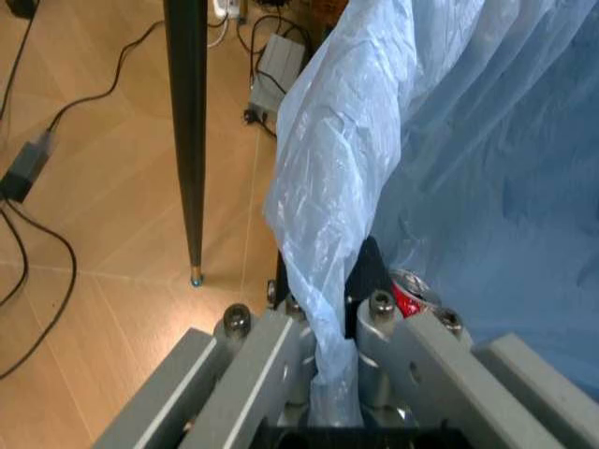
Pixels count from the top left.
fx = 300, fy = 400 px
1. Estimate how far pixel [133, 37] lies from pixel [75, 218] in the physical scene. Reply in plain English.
Close to 52.8 cm.
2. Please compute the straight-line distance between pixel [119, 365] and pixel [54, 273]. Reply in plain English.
Straight line: 25.9 cm.
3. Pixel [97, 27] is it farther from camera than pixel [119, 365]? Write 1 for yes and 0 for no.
1
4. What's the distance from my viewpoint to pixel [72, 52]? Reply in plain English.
Around 100.4 cm.
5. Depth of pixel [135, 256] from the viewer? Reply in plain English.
Roughly 83.5 cm.
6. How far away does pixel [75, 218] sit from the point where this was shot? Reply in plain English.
About 84.2 cm.
